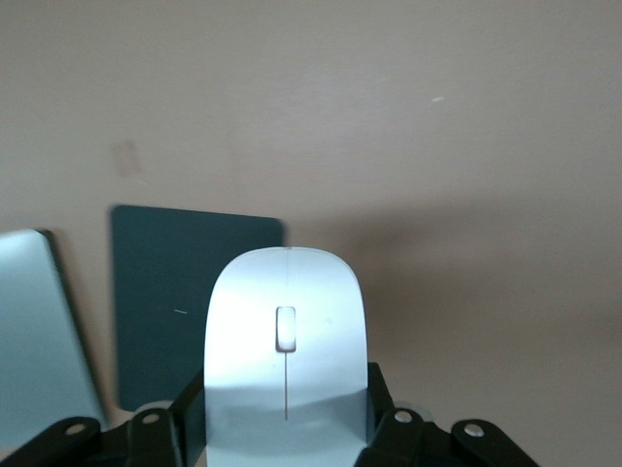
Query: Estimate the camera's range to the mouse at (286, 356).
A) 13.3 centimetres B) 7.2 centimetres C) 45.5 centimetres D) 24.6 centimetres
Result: A)
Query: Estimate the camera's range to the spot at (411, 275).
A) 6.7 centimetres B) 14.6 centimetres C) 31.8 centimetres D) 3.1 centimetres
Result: C)
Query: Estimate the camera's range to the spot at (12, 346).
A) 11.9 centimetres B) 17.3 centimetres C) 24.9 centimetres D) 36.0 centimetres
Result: D)
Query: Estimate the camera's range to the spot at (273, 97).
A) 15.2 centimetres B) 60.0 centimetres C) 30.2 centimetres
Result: C)
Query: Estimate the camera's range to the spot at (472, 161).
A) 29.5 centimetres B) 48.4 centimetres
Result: A)
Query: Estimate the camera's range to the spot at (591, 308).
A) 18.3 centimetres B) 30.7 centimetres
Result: B)
